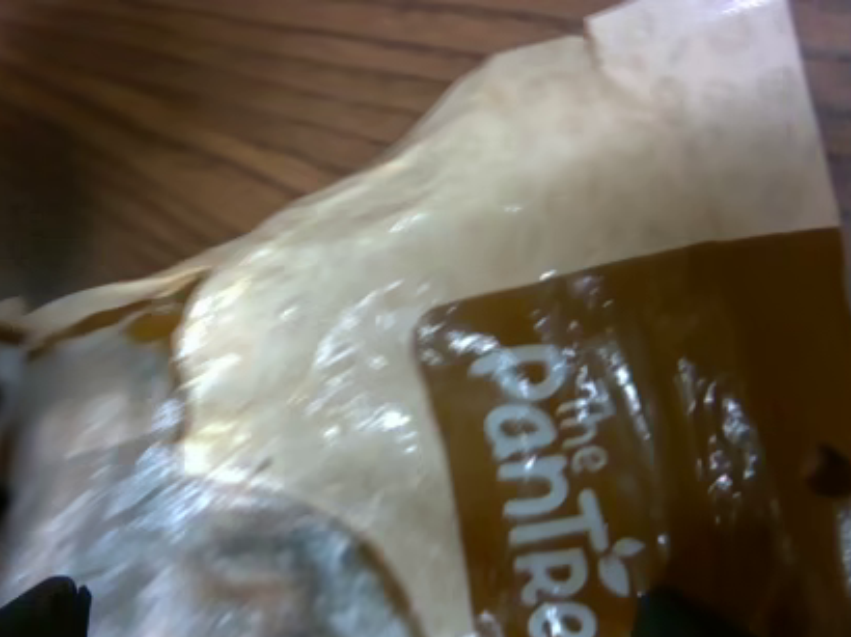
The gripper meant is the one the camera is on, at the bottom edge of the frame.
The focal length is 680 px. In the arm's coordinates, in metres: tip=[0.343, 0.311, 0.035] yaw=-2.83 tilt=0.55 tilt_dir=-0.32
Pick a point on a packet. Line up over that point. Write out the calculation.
Packet: pixel (474, 407)
Going straight down, the gripper lands at: (429, 567)
Error right in the picture ≈ 0.006 m
Error up in the picture ≈ 0.028 m
Picture right, in the arm's axes = (cos(yaw), sin(yaw)) = (cos(-2.83), sin(-2.83)) = (-0.952, -0.307)
Picture up, in the arm's axes = (-sin(yaw), cos(yaw)) = (0.307, -0.952)
Move = error right × picture right + error up × picture up = 0.006 × (-0.952, -0.307) + 0.028 × (0.307, -0.952) = (0.003, -0.028) m
New position = tip + move = (0.343, 0.311) + (0.003, -0.028) = (0.346, 0.283) m
Length of the move = √(0.003² + (-0.028)²) = 0.028 m
Already lined up (within 0.02 m)? 0.028 ≥ 0.02, so no
